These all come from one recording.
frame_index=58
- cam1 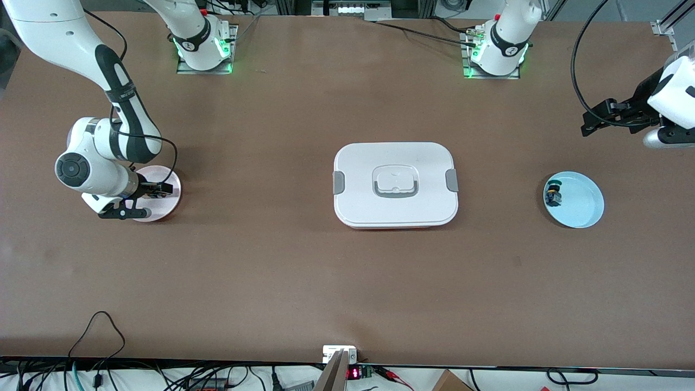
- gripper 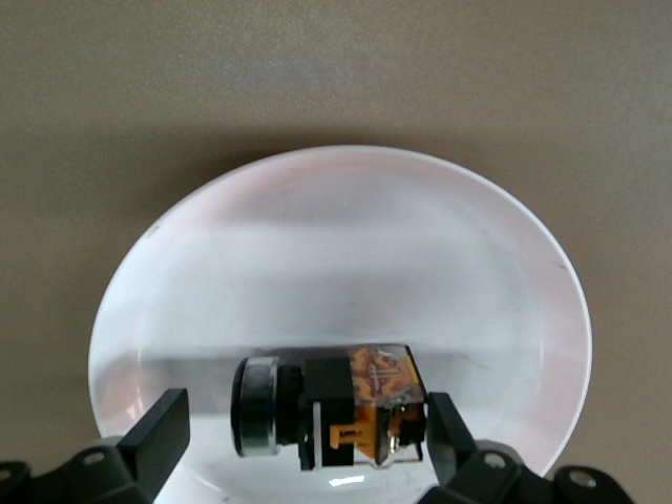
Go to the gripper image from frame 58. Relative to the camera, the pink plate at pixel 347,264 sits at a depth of 152 mm.
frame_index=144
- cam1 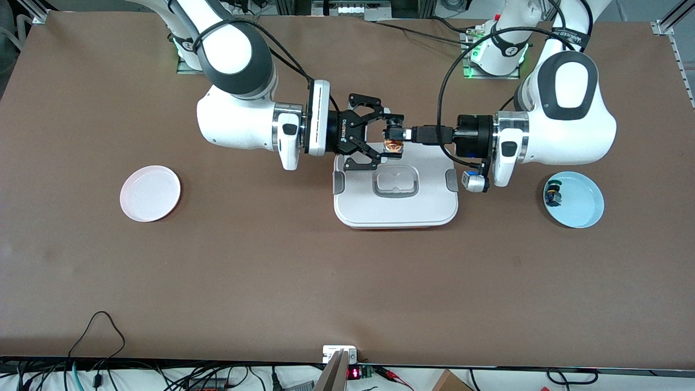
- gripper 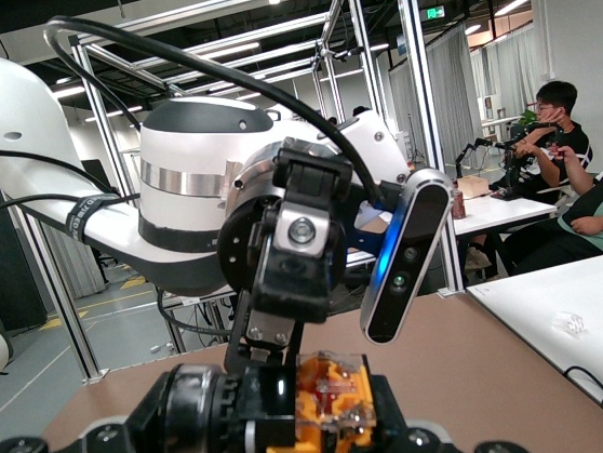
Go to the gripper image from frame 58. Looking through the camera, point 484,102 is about 139 mm away.
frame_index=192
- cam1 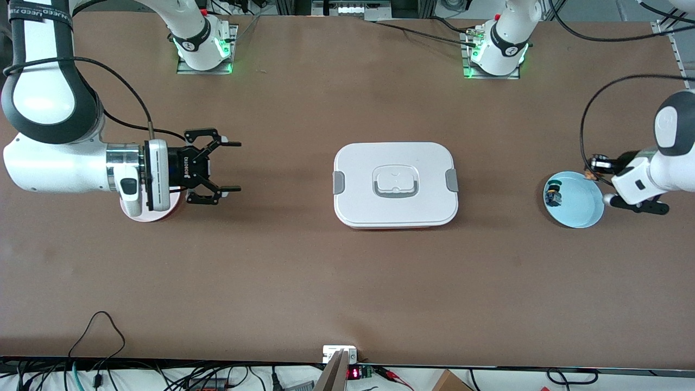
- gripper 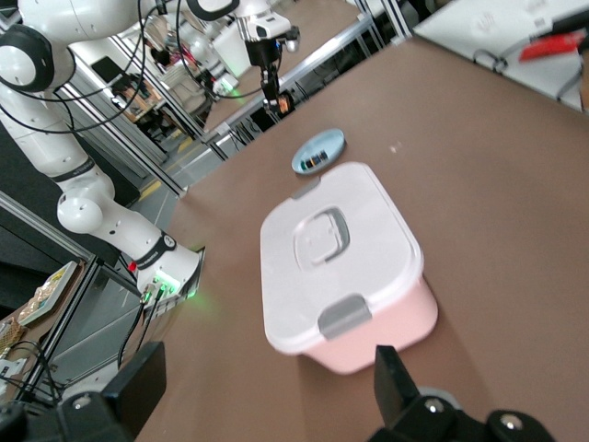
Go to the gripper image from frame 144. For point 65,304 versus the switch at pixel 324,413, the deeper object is point 65,304.
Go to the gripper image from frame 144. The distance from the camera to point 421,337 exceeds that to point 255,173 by 839 mm.
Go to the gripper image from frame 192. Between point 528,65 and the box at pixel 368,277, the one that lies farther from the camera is point 528,65.
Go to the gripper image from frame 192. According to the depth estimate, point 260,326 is 735 mm from the camera.
